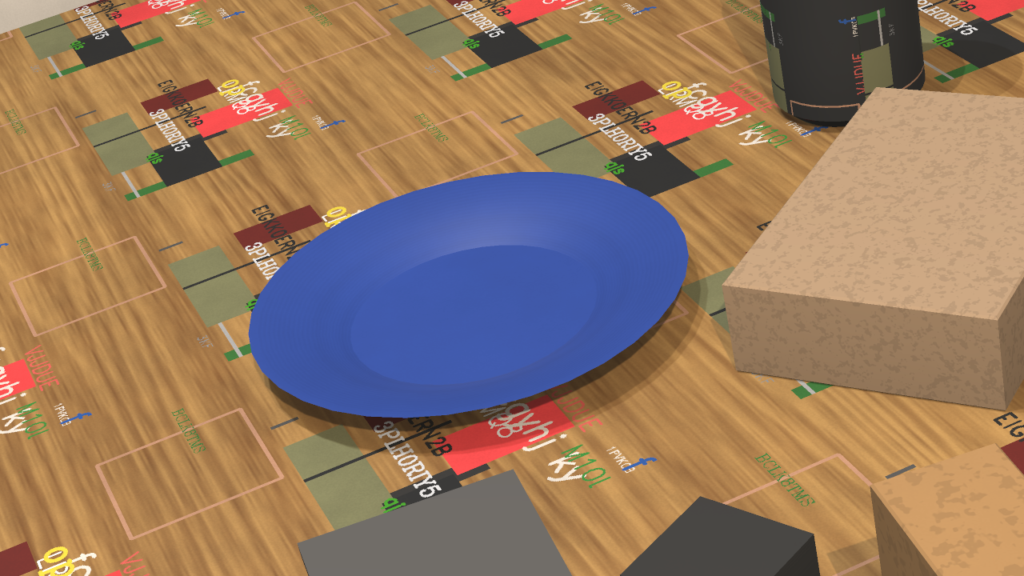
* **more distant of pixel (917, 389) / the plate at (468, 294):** the plate at (468, 294)
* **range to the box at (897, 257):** 30 in
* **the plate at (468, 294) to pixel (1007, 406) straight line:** 9 in
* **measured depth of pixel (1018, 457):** 28 in
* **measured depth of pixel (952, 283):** 29 in
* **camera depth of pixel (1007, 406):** 29 in
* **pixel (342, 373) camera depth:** 32 in
